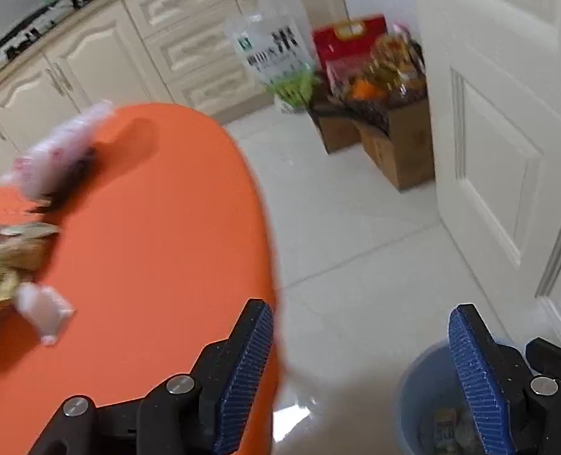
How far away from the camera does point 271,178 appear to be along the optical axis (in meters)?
1.439

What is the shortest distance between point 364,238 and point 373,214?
0.294 feet

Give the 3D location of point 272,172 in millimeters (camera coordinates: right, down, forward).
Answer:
(-32, -203, 1453)

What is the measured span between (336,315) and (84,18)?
144.0cm

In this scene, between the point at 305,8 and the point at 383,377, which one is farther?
the point at 305,8

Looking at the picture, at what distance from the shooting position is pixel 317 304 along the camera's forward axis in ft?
3.466

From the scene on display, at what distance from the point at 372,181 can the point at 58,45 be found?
4.547 feet

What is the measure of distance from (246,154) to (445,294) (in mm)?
982

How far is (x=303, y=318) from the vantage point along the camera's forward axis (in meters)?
1.044

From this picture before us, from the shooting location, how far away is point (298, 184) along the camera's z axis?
136.8cm

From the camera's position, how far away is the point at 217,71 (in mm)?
1530

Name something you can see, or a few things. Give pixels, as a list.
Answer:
- orange table (142, 251)

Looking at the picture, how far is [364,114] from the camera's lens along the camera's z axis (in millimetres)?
1029

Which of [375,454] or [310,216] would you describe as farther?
[310,216]

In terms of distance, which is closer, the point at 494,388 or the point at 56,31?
the point at 494,388

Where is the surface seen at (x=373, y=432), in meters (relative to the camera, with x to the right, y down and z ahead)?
(0.188, 0.466, 0.781)

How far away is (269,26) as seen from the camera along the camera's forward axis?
134.7 centimetres

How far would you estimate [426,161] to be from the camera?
38.55 inches
